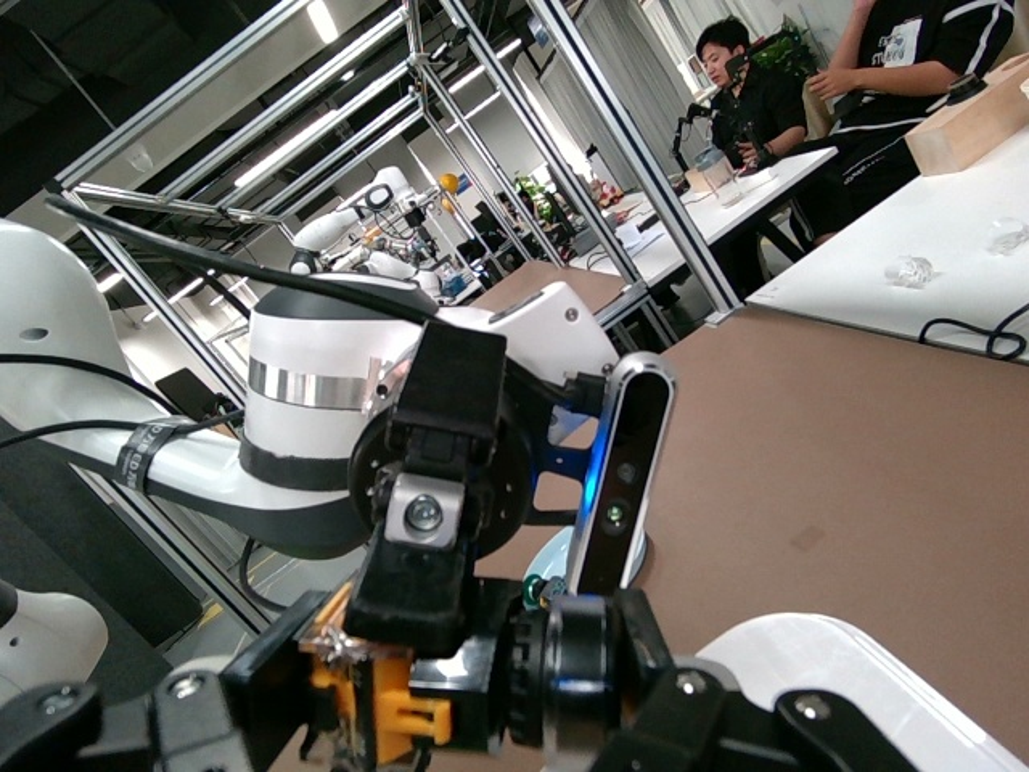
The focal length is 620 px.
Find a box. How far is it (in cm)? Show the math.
Pixel: (962, 132)
Edges: (966, 102), (997, 145)
Span in the image = √((997 − 966)² + (145 − 102)²) = 53 px
Actual span ≈ 9.7 cm
Distance from the camera = focal length × actual span ÷ span in the image = 620 × 9.7 ÷ 53 = 113.5 cm
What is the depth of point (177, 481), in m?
0.330
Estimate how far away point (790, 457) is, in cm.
73.3
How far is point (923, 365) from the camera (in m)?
0.724
